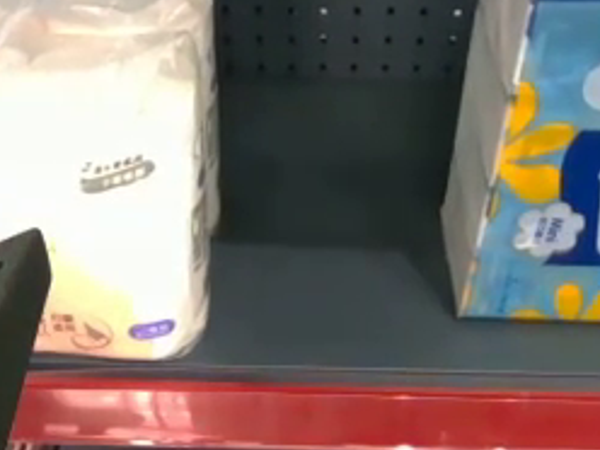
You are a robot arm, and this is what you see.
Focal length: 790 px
Question: ok so the surface at (x=192, y=124) and the surface at (x=310, y=352), which one is further away from the camera in this shot
Answer: Between the surface at (x=192, y=124) and the surface at (x=310, y=352), the greater distance from the camera belongs to the surface at (x=310, y=352).

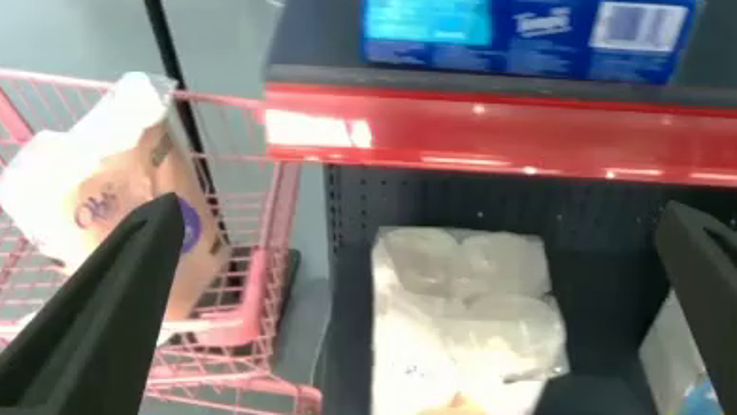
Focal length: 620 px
Question: ok so the surface at (x=577, y=263) and the white paper-roll pack at pixel (x=110, y=189), which one is further away from the camera in this shot
Answer: Between the surface at (x=577, y=263) and the white paper-roll pack at pixel (x=110, y=189), the greater distance from the camera belongs to the surface at (x=577, y=263).

